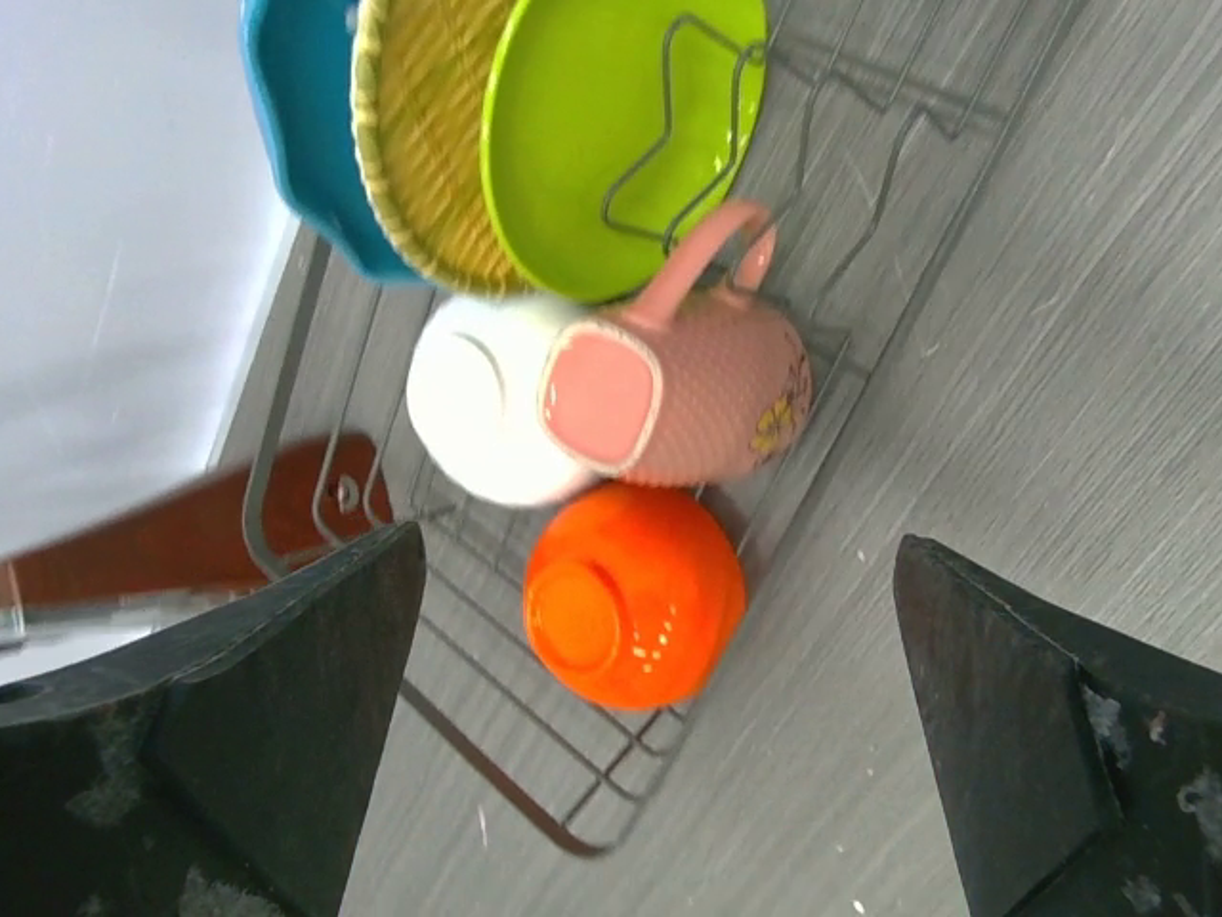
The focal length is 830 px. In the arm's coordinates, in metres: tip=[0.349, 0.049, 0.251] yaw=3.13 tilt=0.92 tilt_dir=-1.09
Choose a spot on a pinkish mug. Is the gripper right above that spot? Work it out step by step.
Pinkish mug: at (678, 373)
Going straight down, the gripper lands at: (957, 454)
Error right in the picture ≈ -0.065 m
Error up in the picture ≈ 0.033 m
Picture right, in the arm's axes = (cos(yaw), sin(yaw)) = (cos(3.13), sin(3.13)) = (-1.000, 0.012)
Picture up, in the arm's axes = (-sin(yaw), cos(yaw)) = (-0.012, -1.000)
Move = error right * picture right + error up * picture up = -0.065 * (-1.000, 0.012) + 0.033 * (-0.012, -1.000) = (0.065, -0.034) m
New position = tip + move = (0.349, 0.049) + (0.065, -0.034) = (0.414, 0.015) m
Length of the move = sqrt(0.065^2 + (-0.034)^2) = 0.073 m
Lined up (within 0.02 m)? 0.073 >= 0.02, so no
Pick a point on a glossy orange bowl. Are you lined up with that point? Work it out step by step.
Glossy orange bowl: at (632, 577)
Going straight down, the gripper lands at: (957, 454)
Error right in the picture ≈ -0.114 m
Error up in the picture ≈ -0.052 m
Picture right, in the arm's axes = (cos(yaw), sin(yaw)) = (cos(3.13), sin(3.13)) = (-1.000, 0.012)
Picture up, in the arm's axes = (-sin(yaw), cos(yaw)) = (-0.012, -1.000)
Move = error right * picture right + error up * picture up = -0.114 * (-1.000, 0.012) + (-0.052) * (-0.012, -1.000) = (0.115, 0.051) m
New position = tip + move = (0.349, 0.049) + (0.115, 0.051) = (0.464, 0.100) m
Length of the move = sqrt(0.115^2 + 0.051^2) = 0.126 m
Lined up (within 0.02 m)? 0.126 >= 0.02, so no
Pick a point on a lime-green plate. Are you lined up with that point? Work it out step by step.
Lime-green plate: at (577, 77)
Going straight down, the gripper lands at: (957, 454)
Error right in the picture ≈ -0.105 m
Error up in the picture ≈ 0.136 m
Picture right, in the arm's axes = (cos(yaw), sin(yaw)) = (cos(3.13), sin(3.13)) = (-1.000, 0.012)
Picture up, in the arm's axes = (-sin(yaw), cos(yaw)) = (-0.012, -1.000)
Move = error right * picture right + error up * picture up = -0.105 * (-1.000, 0.012) + 0.136 * (-0.012, -1.000) = (0.103, -0.137) m
New position = tip + move = (0.349, 0.049) + (0.103, -0.137) = (0.452, -0.088) m
Length of the move = sqrt(0.103^2 + (-0.137)^2) = 0.171 m
Lined up (within 0.02 m)? 0.171 >= 0.02, so no
